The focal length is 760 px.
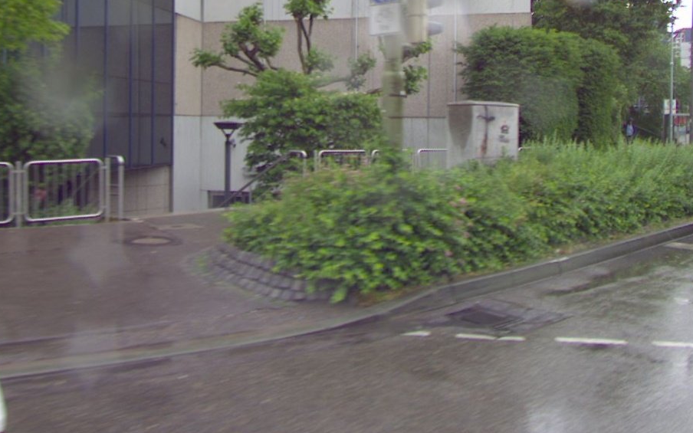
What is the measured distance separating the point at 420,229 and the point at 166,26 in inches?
769

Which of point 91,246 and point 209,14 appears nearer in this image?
point 91,246

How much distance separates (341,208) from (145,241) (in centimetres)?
288

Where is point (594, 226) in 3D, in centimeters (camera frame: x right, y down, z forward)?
(301, 9, 979)

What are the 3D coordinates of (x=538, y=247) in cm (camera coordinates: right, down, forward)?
(207, 30, 871)

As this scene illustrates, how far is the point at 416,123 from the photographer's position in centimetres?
2342

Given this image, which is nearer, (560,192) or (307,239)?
(307,239)

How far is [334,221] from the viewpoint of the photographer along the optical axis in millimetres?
6914

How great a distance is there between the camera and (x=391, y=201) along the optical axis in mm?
7167

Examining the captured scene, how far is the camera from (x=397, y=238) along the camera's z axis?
277 inches

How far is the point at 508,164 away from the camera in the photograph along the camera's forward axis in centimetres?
964

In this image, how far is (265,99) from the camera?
14.2 meters

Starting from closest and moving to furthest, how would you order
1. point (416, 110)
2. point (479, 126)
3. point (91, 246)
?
point (91, 246)
point (479, 126)
point (416, 110)

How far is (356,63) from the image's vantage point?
924 inches

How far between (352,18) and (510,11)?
469 cm

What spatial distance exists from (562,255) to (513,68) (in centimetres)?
1156

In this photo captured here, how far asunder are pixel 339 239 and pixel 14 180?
5155 millimetres

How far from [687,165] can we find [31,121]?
11193mm

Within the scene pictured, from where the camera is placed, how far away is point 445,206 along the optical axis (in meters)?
7.43

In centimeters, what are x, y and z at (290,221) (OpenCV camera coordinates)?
(-55, 5, 729)

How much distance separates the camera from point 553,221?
9.33 m

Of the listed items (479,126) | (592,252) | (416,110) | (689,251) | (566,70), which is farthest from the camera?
(416,110)

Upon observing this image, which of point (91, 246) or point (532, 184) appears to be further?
point (532, 184)
